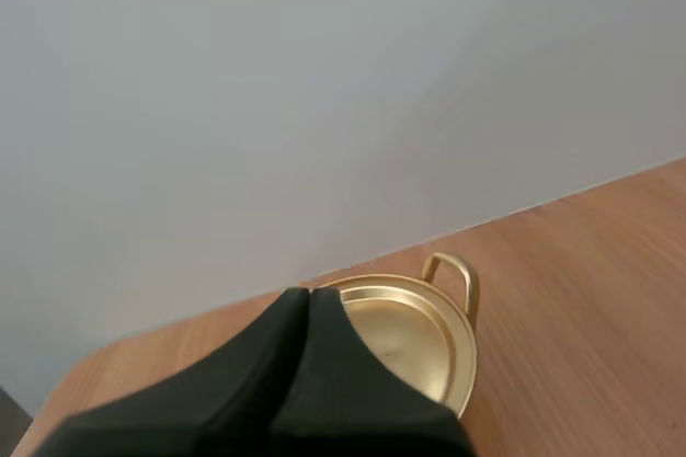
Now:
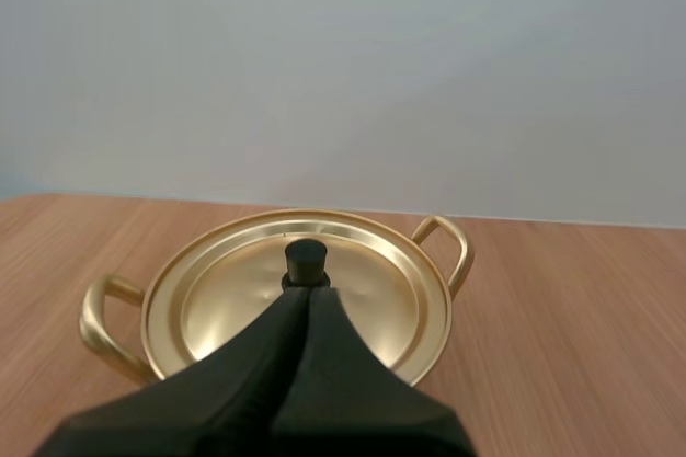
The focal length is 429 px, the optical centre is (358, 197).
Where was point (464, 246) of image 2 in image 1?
[465, 274]
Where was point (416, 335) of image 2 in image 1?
[451, 368]
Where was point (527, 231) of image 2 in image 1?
[535, 219]
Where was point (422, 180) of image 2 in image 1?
[422, 210]
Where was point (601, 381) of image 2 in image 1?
[643, 343]
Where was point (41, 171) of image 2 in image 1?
[96, 326]
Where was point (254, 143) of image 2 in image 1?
[264, 235]
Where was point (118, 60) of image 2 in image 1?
[127, 212]
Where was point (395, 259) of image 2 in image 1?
[412, 302]
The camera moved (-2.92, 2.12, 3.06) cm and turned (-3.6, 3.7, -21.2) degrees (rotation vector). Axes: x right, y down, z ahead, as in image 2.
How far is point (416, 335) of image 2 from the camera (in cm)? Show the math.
Same point in image 1: (451, 368)
Lens distortion: small
Corrected for the turn = (451, 368) rotated by (3.6, -3.7, 21.2) degrees = (360, 353)
Shift in x = 360 - 416 = -56 px
Pixels from centre = 360 - 358 = 2 px
Depth = (focal length × move right - pixels from centre × move ahead) / shift = (429 × (-2.92) - 2 × 3.06) / (-56) = (-1252.68 - 6.12) / (-56) = -1258.8 / (-56) = 22.5 cm
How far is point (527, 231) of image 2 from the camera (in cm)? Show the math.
Same point in image 1: (535, 219)
Lens distortion: small
Corrected for the turn = (535, 219) rotated by (3.6, -3.7, 21.2) degrees = (489, 248)
Shift in x = 489 - 527 = -38 px
Pixels from centre = 489 - 358 = 131 px
Depth = (focal length × move right - pixels from centre × move ahead) / shift = (429 × (-2.92) - 131 × 3.06) / (-38) = (-1252.68 - 400.86) / (-38) = -1653.54 / (-38) = 43.5 cm
